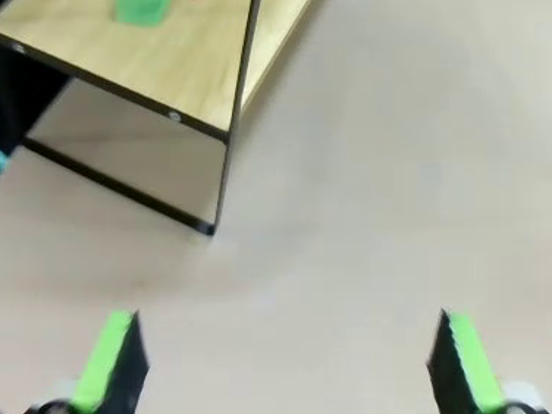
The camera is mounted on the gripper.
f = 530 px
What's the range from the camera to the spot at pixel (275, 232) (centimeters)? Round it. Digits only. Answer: 48
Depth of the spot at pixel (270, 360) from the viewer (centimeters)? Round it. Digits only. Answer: 43
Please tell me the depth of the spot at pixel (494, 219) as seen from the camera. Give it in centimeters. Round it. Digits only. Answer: 53
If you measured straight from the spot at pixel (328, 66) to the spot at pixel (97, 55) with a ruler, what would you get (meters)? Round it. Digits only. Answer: 0.31
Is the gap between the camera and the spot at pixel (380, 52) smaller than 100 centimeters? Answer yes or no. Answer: Yes.
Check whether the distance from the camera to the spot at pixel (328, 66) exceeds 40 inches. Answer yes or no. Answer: No.
